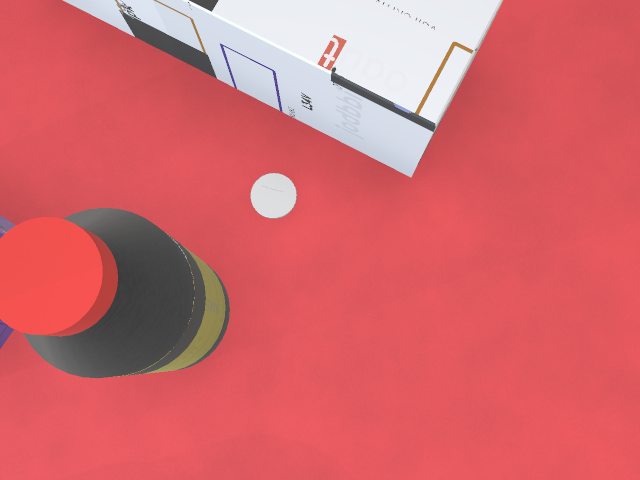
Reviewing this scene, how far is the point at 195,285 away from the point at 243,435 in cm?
10.4

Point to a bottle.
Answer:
(109,294)

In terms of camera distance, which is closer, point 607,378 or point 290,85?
point 290,85

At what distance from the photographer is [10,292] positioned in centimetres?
17.3

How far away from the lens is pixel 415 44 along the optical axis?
0.257 metres

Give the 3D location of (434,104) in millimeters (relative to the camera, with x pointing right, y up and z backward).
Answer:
(42, 50, -253)

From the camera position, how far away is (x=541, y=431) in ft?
1.010

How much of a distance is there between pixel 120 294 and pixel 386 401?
0.518 ft

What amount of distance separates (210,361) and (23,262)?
0.151m

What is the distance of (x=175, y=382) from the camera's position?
0.313 m

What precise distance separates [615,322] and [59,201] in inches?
10.47

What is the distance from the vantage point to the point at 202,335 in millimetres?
264

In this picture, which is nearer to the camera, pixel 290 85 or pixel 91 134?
pixel 290 85

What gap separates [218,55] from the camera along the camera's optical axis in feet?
0.984

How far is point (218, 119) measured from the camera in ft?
1.093

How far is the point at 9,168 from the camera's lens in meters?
0.330

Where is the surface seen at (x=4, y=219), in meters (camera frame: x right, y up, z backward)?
(-0.146, 0.009, -0.318)

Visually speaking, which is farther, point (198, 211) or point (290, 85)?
point (198, 211)
